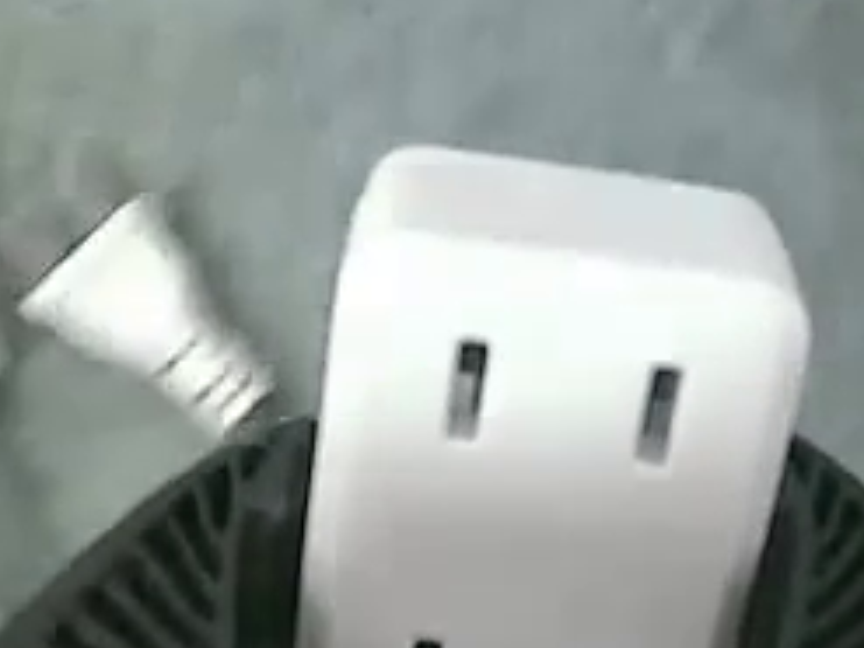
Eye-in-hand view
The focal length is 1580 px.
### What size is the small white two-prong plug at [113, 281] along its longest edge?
~4.6cm.

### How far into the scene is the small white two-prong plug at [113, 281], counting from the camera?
~26.5cm.

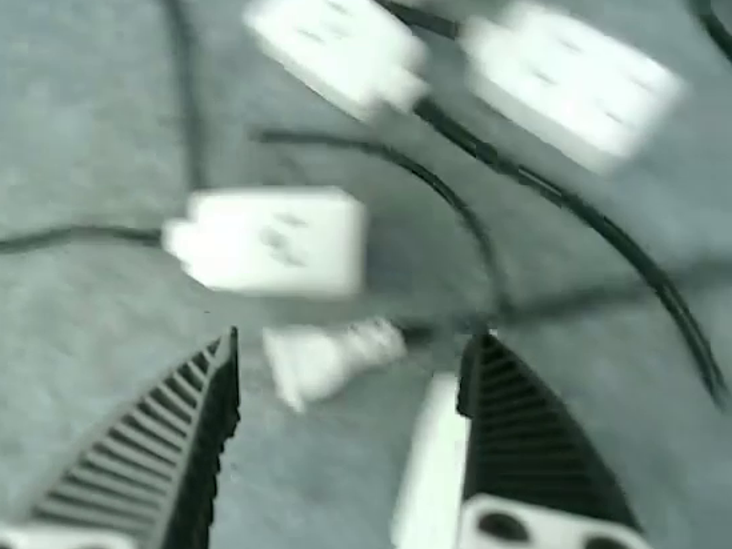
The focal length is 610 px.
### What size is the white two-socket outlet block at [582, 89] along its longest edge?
~6.0cm.

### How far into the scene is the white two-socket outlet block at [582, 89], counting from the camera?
~17.0cm.

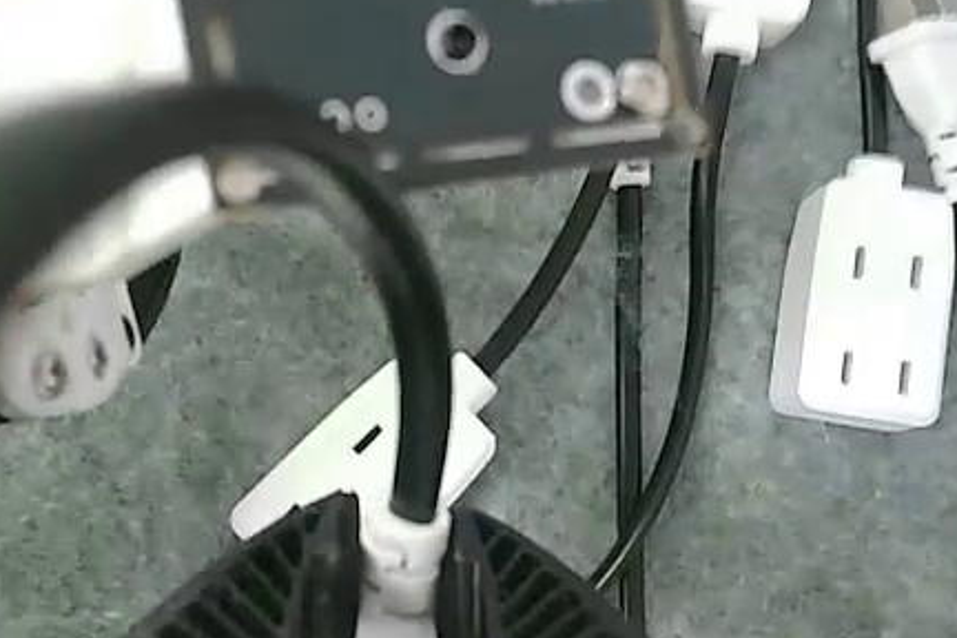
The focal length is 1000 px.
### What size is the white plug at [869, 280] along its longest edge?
~6.0cm.

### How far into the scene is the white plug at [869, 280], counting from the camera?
~22.3cm.

